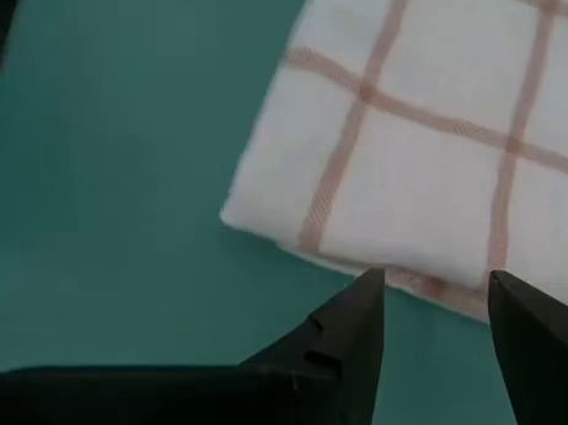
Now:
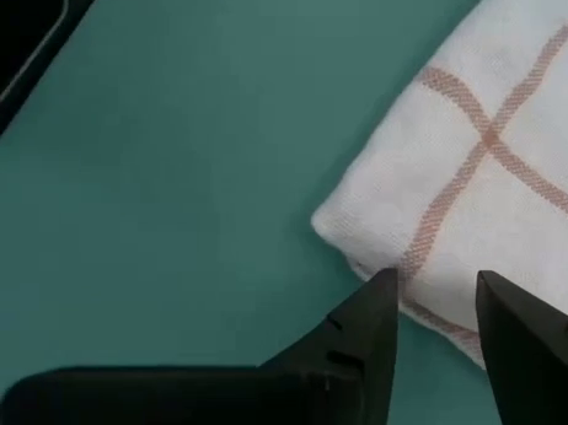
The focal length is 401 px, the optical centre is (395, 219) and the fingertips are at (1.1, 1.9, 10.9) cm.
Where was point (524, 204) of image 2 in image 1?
[419, 142]
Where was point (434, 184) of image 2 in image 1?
[322, 151]
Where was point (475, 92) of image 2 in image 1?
[336, 58]
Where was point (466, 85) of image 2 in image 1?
[325, 55]
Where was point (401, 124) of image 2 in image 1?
[278, 108]
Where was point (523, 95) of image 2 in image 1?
[386, 43]
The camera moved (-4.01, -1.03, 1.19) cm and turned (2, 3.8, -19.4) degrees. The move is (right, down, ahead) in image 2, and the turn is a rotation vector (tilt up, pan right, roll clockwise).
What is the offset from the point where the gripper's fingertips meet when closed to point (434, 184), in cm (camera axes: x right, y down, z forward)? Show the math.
In image 1: (322, 151)
Lens distortion: small
With the camera's turn undone = (322, 151) rotated by (-2, -3.8, 19.4) degrees = (320, 139)
Shift in x = 320 - 434 = -114 px
Pixels from centre = 320 - 395 = -75 px
Depth = (focal length * move right - pixels from centre * move ahead) / shift = (401 * (-4.01) - (-75) * 1.19) / (-114) = (-1608.01 - (-89.25)) / (-114) = -1518.76 / (-114) = 13.3 cm
Right of the camera = (x - centre x) * depth / focal length = (434 - 395) * 13.3 / 401 = 1.3 cm
Down from the camera = (y - centre y) * depth / focal length = (184 - 219) * 13.3 / 401 = -1.2 cm
Offset = (right, down, depth) - fingertips = (1.3, -1.2, 13.3) - (1.1, 1.9, 10.9) = (0.2, -3.1, 2.4) cm
Would the fingertips close on that exact spot? no
